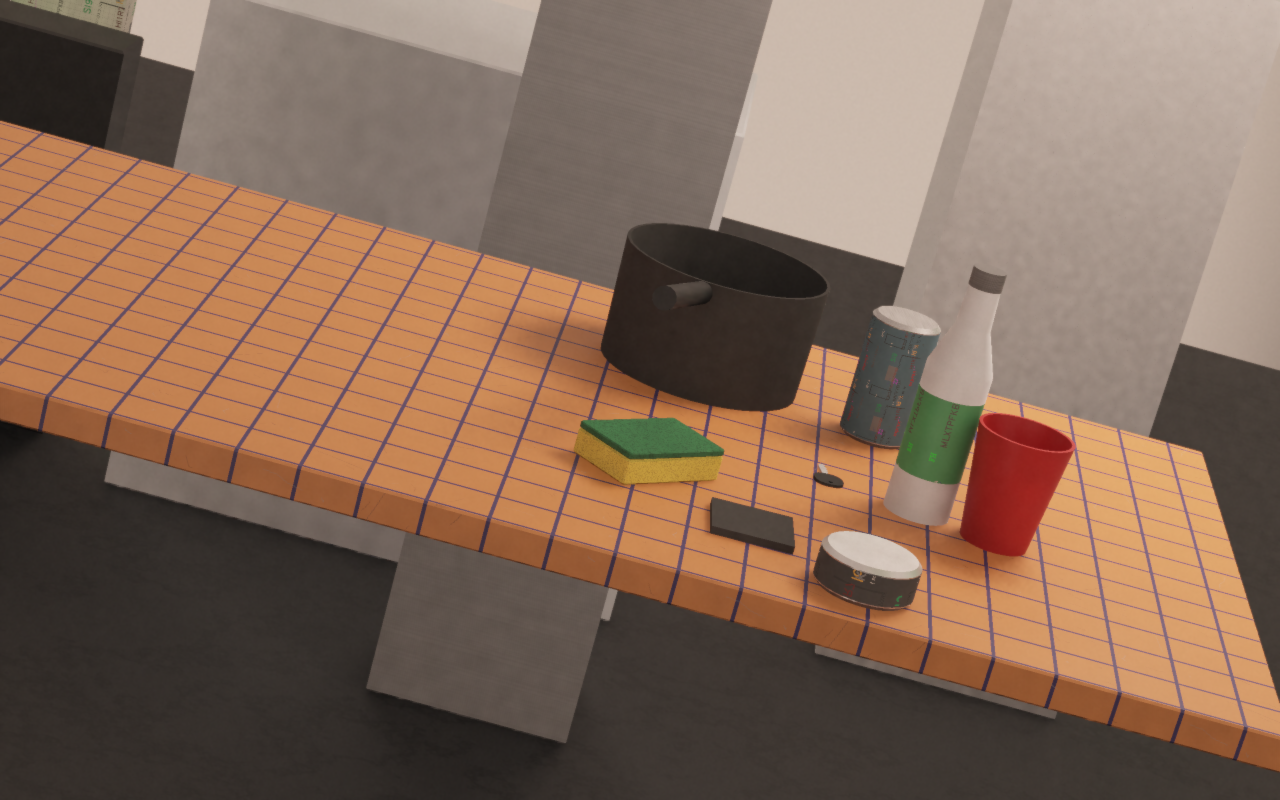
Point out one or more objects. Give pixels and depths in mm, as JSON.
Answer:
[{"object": "sponge", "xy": [648, 450], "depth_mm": 2592}, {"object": "can", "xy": [888, 376], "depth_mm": 2840}]

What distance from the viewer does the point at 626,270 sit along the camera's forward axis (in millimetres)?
2880

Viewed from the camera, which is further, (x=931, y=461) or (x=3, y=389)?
(x=931, y=461)

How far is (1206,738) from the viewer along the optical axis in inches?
95.76

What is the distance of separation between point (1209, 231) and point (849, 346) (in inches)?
78.59

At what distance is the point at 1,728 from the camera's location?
3.848 m

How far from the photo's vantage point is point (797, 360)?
288.5 centimetres

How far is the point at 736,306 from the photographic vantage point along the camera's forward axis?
2.820m

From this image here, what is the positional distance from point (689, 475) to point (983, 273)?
30.8 cm

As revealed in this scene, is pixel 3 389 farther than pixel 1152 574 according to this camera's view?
No

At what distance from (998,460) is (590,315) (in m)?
0.547

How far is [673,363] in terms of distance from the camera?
2.845m

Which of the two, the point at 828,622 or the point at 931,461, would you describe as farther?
the point at 931,461

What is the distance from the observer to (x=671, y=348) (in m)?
2.842

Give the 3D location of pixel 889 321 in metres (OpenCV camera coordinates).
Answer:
(0.231, -0.073, 2.832)

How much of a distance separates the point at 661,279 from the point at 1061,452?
1.404ft

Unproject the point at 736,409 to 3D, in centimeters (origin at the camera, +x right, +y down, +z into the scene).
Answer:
(9.0, 0.9, 286.1)

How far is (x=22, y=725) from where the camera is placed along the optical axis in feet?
12.697
